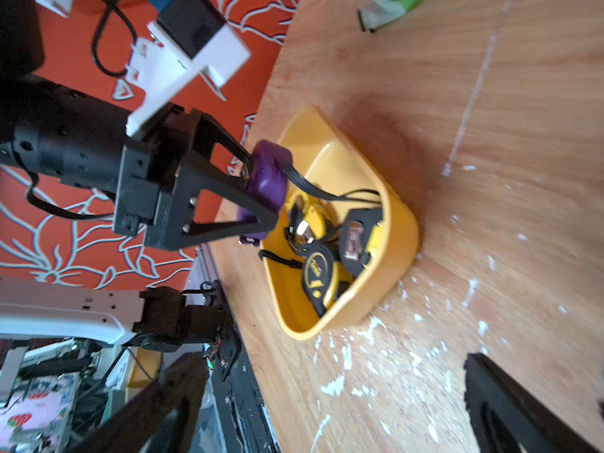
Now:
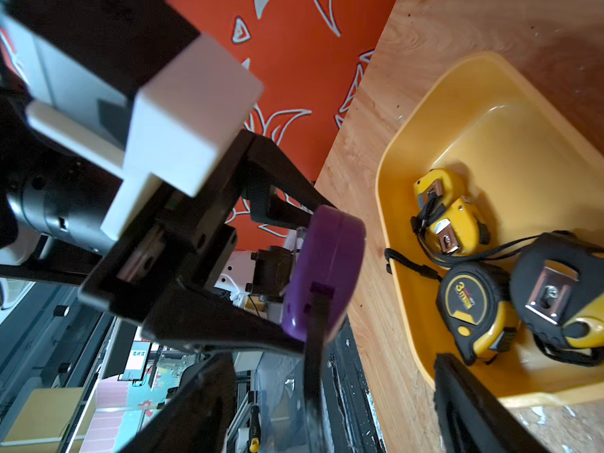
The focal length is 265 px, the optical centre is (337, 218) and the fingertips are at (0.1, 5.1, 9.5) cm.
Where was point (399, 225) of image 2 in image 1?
[275, 235]
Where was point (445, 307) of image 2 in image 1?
[305, 283]
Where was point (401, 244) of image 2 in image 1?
[275, 247]
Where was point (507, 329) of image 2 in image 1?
[341, 282]
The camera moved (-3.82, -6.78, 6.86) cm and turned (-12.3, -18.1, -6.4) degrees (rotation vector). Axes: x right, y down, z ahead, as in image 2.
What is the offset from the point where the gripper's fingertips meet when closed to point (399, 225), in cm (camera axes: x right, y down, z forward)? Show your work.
In image 1: (275, 235)
Lens distortion: small
Without the rotation = (275, 235) rotated by (12.3, 18.1, 6.4) degrees = (362, 175)
Disparity in y = 175 − 225 = -50 px
Pixels from centre = 175 − 218 = -43 px
Depth = (focal length × move down − pixels from centre × move ahead) ÷ disparity = (265 × (-6.78) − (-43) × 6.86) ÷ (-50) = (-1796.7 − (-294.98)) ÷ (-50) = -1501.72 ÷ (-50) = 30.0 cm
Right of the camera = (x − centre x) × depth ÷ focal length = (399 − 337) × 30.0 ÷ 265 = 7.0 cm
Down from the camera = (y − centre y) × depth ÷ focal length = (225 − 218) × 30.0 ÷ 265 = 0.8 cm
From the fingertips = (right, down, depth) − fingertips = (7.0, 0.8, 30.0) − (0.1, 5.1, 9.5) = (6.9, -4.3, 20.5) cm
If I closed now, would that point be between the fingertips? no
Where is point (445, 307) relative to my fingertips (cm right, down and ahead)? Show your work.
In image 1: (305, 283)
Lens distortion: small
Without the rotation = (305, 283) rotated by (12.3, 18.1, 6.4) degrees = (386, 226)
Disparity in y = 226 − 307 = -81 px
Pixels from centre = 226 − 218 = 8 px
Depth = (focal length × move down − pixels from centre × move ahead) ÷ disparity = (265 × (-6.78) − 8 × 6.86) ÷ (-81) = (-1796.7 − 54.88) ÷ (-81) = -1851.58 ÷ (-81) = 22.9 cm
Right of the camera ≈ 9.2 cm
Down from the camera ≈ 7.1 cm
From the fingertips = (right, down, depth) − fingertips = (9.2, 7.1, 22.9) − (0.1, 5.1, 9.5) = (9.1, 2.0, 13.4) cm
If I closed now, would that point be between the fingertips? no
